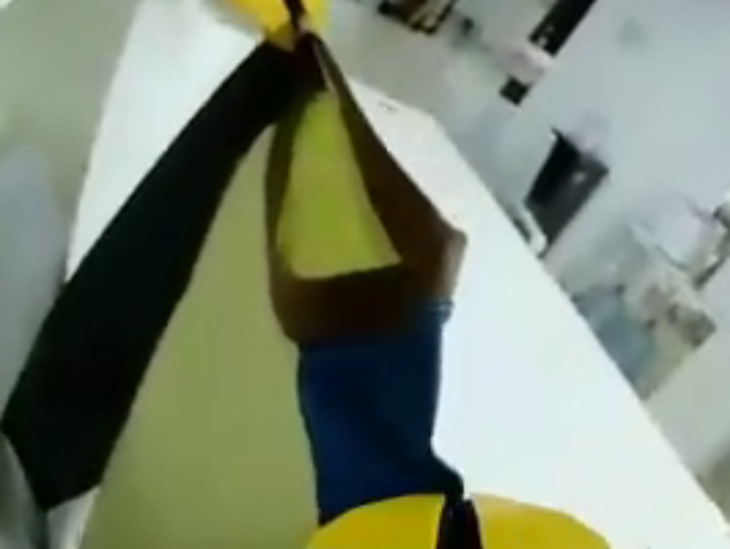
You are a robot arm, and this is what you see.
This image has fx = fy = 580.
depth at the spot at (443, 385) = 0.92 m
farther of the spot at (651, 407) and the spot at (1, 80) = The spot at (1, 80)
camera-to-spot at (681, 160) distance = 2.87 m
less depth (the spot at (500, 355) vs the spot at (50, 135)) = The spot at (500, 355)
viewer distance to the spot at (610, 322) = 2.84 m
